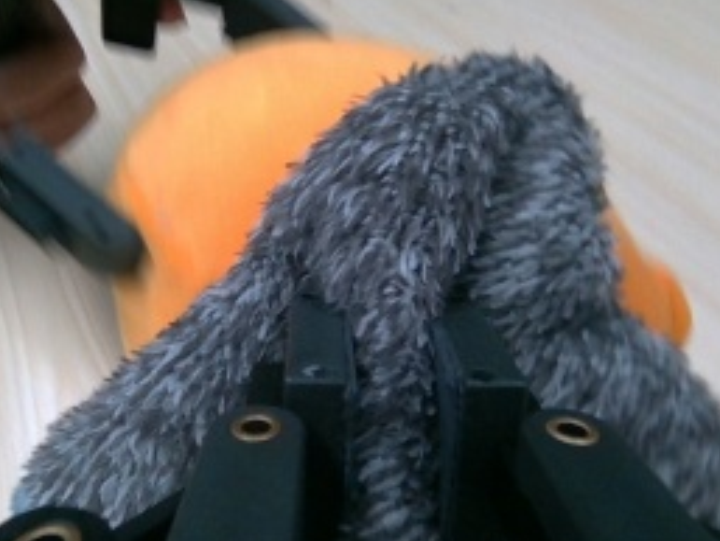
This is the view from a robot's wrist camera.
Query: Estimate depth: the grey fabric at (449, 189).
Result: Looking through the camera, the grey fabric at (449, 189) is about 9.2 cm away.
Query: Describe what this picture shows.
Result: A dark gripper is holding a fluffy grey cloth in front of a rounded orange object, with part of a hand and another dark tool at the upper left.
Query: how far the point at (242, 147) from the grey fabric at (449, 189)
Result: A string stretched from the point at (242, 147) to the grey fabric at (449, 189) would measure 5.5 cm.
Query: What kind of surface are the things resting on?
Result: They are on a pale surface that looks like light wood.
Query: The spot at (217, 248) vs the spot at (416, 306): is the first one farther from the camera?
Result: Yep
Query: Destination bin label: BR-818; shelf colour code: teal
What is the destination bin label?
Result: BR-818
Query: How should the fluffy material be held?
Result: Pinch a fold gently but firmly.
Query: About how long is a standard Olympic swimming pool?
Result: A standard Olympic swimming pool is 50 metres long.
